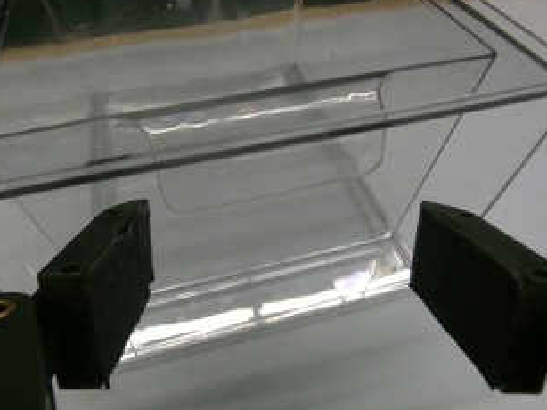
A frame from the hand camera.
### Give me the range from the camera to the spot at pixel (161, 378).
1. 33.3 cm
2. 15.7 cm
2.

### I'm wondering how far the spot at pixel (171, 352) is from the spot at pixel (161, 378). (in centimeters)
1.1 cm

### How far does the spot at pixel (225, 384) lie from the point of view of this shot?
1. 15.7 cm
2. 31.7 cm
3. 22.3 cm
1.

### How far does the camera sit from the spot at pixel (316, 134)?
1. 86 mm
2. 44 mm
1.

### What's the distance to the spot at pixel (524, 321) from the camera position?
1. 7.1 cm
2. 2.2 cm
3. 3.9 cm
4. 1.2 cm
1.

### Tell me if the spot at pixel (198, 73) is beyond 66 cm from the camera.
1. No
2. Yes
1.

